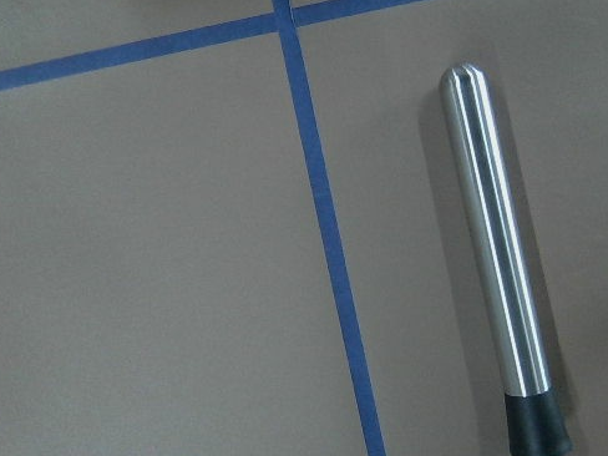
1. The surface at <570, 418> — depth?
308 millimeters.
2. What's the depth of the surface at <28, 111> in this frame?
318 millimeters.
3. distance camera the surface at <364, 415>
315 millimeters.
4. How far off is the surface at <140, 449> from whoever took this picture?
323 millimeters.
5. Estimate the distance between the camera and the surface at <553, 378>.
308 millimeters.
